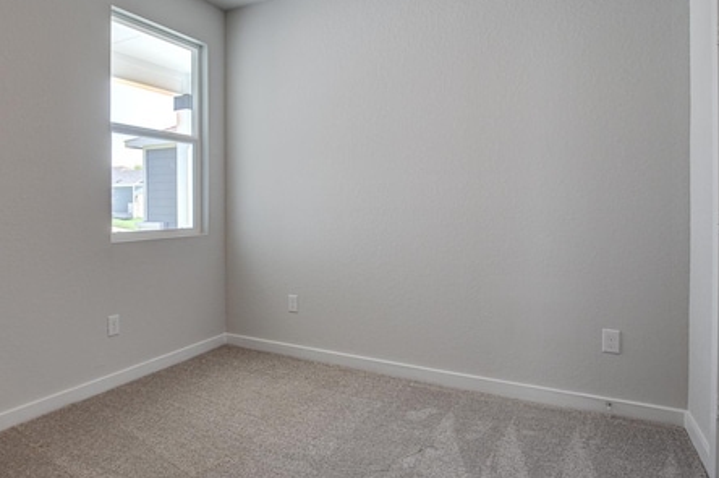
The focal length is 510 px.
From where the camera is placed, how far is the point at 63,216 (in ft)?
8.73

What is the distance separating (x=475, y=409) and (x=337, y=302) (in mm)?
1123

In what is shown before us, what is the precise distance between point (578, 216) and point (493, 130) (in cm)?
66

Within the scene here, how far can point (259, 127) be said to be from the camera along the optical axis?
3735 millimetres

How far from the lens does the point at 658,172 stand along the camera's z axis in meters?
2.72

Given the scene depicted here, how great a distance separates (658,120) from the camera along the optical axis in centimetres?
270

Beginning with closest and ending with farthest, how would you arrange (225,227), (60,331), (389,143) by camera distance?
(60,331), (389,143), (225,227)

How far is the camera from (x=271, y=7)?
363cm

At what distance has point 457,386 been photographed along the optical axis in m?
3.24

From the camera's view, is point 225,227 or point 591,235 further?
point 225,227

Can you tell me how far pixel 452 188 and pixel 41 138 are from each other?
2.33 metres

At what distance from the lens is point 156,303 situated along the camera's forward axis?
330 centimetres

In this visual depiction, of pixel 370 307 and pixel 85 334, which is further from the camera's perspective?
pixel 370 307

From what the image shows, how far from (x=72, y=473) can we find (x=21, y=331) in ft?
2.78

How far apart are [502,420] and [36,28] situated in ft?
10.3

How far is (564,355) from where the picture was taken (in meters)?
2.99

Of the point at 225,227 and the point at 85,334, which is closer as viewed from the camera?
the point at 85,334

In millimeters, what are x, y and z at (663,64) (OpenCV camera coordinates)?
(1476, -868, 2676)

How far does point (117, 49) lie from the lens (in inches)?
118

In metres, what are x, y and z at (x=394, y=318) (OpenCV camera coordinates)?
(0.21, 0.50, 3.41)

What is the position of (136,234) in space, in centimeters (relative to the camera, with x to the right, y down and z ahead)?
(-143, -3, 315)

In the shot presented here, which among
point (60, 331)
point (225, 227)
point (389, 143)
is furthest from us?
point (225, 227)

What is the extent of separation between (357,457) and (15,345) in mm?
1771
